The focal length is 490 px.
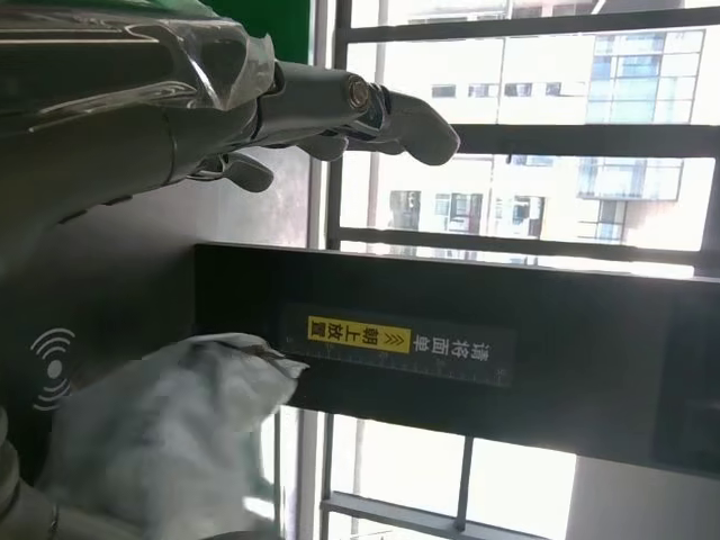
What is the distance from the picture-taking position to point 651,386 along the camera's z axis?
324 mm

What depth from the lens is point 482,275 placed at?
345 mm

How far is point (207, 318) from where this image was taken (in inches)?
16.01

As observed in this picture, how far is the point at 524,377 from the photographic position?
1.122 ft

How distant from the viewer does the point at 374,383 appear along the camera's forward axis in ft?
1.219

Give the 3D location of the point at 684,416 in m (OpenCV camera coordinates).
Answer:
(0.208, 0.094, 0.323)

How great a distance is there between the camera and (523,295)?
0.338 m

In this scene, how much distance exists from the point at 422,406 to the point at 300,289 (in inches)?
5.02

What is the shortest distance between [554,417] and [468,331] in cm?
8.1

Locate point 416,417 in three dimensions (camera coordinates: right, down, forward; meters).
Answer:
(0.042, 0.110, 0.365)

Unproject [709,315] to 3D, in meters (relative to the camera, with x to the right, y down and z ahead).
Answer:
(0.217, 0.028, 0.313)

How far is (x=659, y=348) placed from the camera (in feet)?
1.054

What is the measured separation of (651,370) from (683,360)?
19mm

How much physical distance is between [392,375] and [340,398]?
0.047m

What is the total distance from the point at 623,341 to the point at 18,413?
366 mm

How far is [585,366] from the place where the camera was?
0.332 metres

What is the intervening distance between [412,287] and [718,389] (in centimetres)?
20.2

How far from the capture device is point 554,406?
339 millimetres
